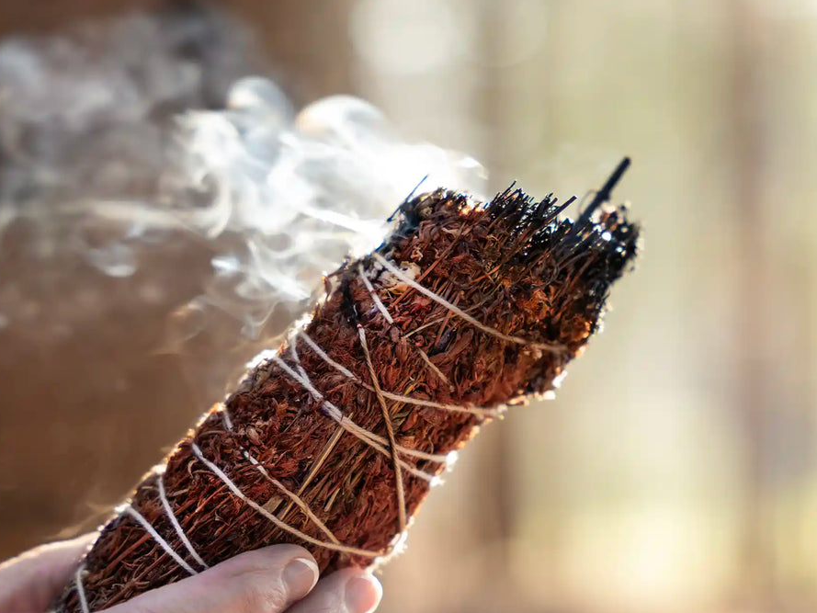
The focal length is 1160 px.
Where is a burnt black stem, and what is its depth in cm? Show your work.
Pixel: (605, 191)
Edge pixels: (580, 224), (629, 158)
Span in the image = √((629 - 580)² + (224 - 158)²) = 82 px
Actual span ≈ 2.0 cm
Depth = focal length × actual span / span in the image = 1160 × 2.0 / 82 = 28.3 cm
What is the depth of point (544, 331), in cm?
28.9
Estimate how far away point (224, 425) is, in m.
0.295
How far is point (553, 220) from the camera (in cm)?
28.3
